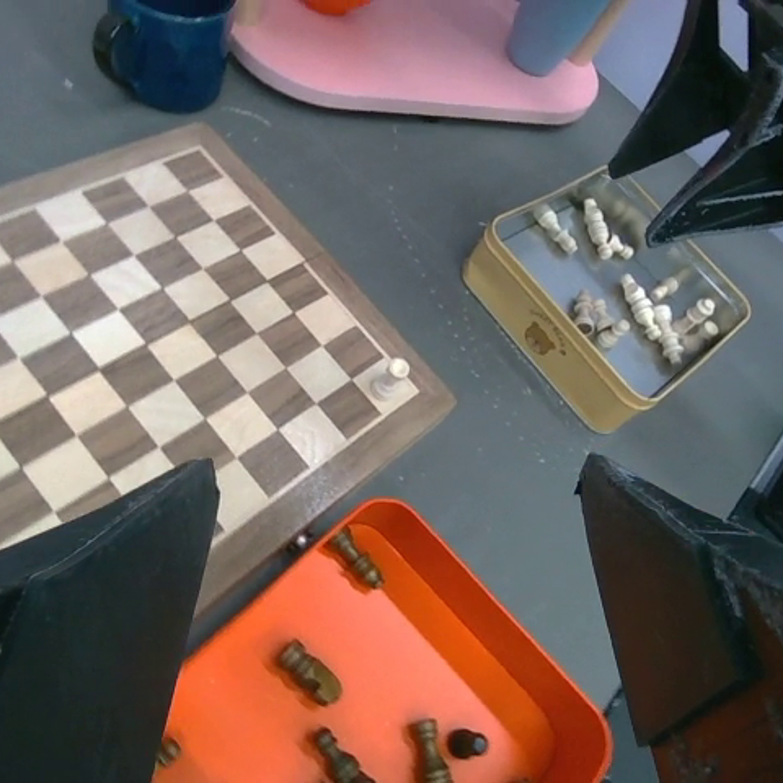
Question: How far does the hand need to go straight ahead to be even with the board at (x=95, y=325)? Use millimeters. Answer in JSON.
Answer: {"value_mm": 187}

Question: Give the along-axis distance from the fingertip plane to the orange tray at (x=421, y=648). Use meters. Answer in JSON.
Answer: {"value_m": 0.044}

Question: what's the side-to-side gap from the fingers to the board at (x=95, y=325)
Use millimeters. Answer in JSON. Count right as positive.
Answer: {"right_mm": -177}

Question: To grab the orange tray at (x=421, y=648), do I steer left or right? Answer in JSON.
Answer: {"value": "right"}

